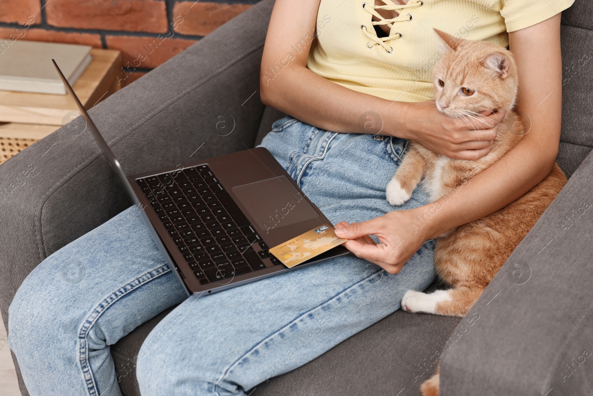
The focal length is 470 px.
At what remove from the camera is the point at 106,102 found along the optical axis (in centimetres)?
98

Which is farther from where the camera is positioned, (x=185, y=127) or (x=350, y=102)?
(x=185, y=127)

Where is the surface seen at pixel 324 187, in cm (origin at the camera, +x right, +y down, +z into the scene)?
(5, -2, 83)

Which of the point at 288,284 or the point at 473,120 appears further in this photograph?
the point at 473,120

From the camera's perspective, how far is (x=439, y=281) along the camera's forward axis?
875 mm

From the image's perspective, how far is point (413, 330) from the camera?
744mm

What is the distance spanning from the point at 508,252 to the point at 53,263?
2.49 ft

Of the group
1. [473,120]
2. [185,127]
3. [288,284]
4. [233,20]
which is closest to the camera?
[288,284]

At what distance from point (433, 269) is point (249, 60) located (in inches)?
25.8

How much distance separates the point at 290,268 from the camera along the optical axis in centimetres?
70

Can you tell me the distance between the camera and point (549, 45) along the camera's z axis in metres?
0.78

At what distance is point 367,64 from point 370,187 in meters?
0.24

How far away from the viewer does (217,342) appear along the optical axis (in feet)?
2.04

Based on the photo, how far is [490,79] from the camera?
0.80 metres

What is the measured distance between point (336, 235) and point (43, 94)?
1.10 metres

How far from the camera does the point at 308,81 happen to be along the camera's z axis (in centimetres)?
90

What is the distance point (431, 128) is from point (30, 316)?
710 mm

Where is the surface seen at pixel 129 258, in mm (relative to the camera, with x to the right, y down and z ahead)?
(-272, 98, 762)

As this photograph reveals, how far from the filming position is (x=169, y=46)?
1.64 metres

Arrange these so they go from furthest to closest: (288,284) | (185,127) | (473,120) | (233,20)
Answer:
(233,20), (185,127), (473,120), (288,284)

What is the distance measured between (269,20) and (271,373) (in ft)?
2.66

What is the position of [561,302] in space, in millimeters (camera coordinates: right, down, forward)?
(320, 126, 565)
